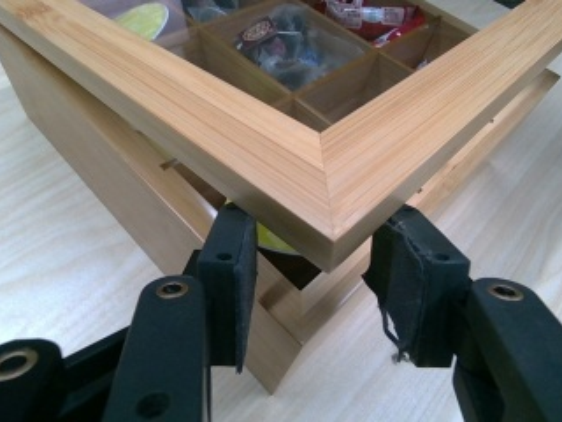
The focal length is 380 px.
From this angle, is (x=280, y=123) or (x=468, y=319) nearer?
(x=468, y=319)

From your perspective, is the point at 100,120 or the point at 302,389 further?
the point at 302,389

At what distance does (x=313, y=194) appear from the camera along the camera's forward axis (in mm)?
79

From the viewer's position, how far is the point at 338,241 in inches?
2.89

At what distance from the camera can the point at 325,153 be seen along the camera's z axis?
0.284ft

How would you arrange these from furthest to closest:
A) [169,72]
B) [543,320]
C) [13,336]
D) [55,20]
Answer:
[13,336] > [55,20] > [169,72] > [543,320]

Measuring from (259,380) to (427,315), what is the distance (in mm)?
119

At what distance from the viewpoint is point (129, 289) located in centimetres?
18.9

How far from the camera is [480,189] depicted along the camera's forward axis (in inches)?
10.30

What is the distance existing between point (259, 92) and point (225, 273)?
13.4cm

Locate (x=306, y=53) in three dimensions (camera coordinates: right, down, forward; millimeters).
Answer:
(15, -92, 222)

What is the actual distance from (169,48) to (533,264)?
0.242 m

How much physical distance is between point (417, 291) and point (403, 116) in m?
0.045

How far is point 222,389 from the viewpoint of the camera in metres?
0.168

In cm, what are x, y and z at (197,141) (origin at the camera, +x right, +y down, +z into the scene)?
(-2.0, -1.6, 9.1)

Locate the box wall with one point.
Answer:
[88, 176]

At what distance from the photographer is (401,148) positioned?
87mm

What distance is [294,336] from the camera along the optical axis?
11.1 cm
